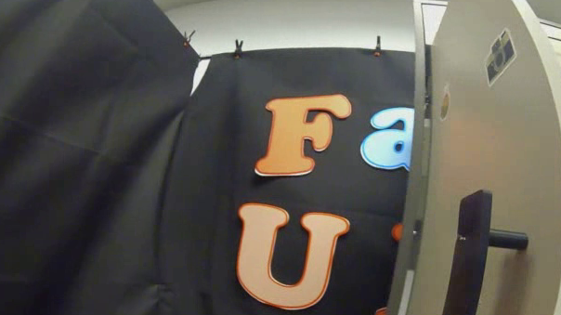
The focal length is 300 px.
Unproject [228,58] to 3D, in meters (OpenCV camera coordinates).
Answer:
(-0.238, -0.506, 1.247)

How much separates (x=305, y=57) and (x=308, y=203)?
65.6 centimetres

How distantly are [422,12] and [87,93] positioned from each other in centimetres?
79.2

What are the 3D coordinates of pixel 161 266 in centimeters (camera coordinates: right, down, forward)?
(-38.0, 36.0, 80.8)

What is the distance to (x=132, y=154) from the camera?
2.583ft

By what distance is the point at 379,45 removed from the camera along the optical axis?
102.4cm

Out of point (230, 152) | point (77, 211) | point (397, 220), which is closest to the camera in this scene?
point (77, 211)

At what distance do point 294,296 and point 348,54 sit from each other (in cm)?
98.9

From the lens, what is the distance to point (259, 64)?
46.30 inches

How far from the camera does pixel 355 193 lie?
0.845 m

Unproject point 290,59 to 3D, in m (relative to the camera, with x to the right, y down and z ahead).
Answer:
(0.029, -0.447, 1.137)

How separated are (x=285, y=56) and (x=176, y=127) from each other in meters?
0.533

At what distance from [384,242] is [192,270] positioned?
0.618 metres

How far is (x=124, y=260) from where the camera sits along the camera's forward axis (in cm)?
70.9

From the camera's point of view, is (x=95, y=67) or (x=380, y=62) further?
(x=380, y=62)

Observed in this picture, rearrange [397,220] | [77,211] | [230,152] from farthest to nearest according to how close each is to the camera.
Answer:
[230,152] > [397,220] > [77,211]

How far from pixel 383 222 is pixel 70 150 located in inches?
33.80

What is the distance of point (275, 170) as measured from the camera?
95.5 centimetres

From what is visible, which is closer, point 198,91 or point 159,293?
point 159,293

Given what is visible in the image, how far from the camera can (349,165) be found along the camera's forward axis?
34.67 inches

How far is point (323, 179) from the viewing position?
89.3 centimetres

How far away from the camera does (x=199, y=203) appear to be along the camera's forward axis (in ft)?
3.099

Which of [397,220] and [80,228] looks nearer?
[80,228]
